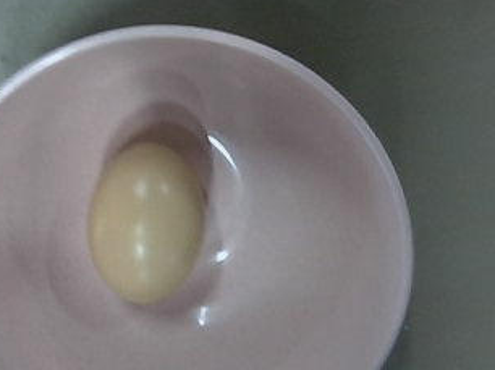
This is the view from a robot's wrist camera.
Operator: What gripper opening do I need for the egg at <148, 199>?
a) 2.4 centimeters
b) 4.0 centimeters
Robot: b) 4.0 centimeters
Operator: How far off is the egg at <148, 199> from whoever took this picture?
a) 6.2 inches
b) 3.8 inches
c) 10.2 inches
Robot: c) 10.2 inches
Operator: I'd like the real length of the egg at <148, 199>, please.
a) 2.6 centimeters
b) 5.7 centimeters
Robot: b) 5.7 centimeters
